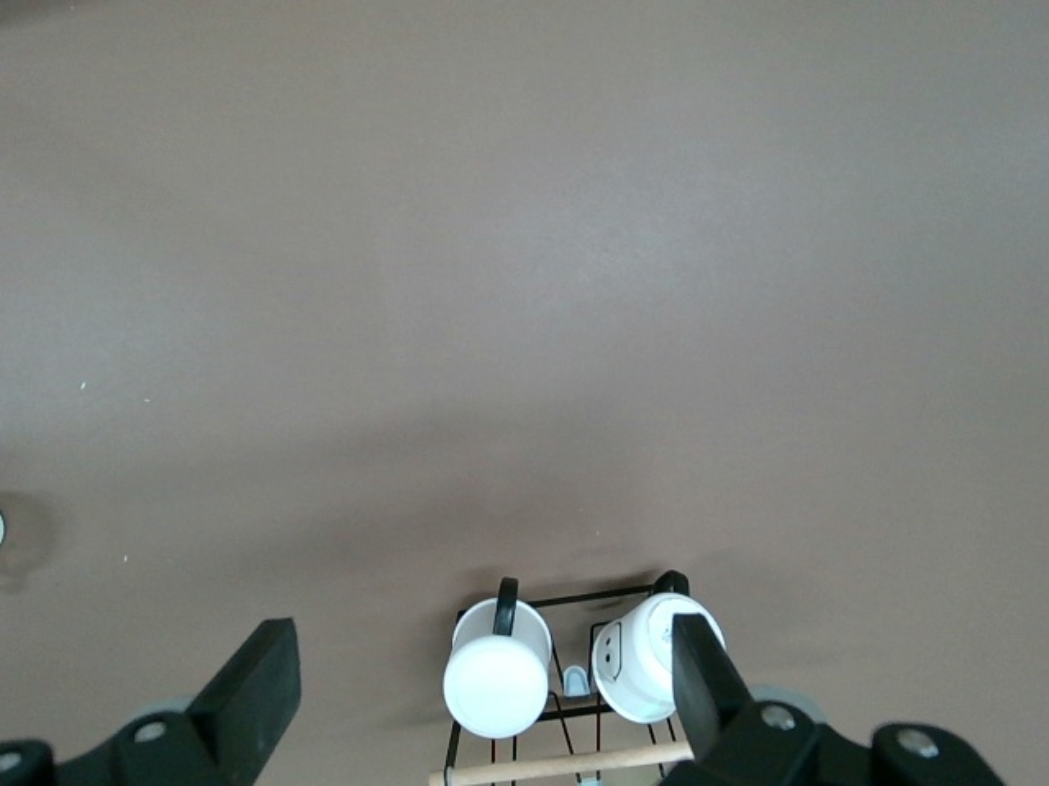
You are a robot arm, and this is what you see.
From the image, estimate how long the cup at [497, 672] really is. 5.1 inches
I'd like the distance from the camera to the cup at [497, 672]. 20.5 inches
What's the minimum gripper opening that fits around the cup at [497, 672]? 3.4 inches
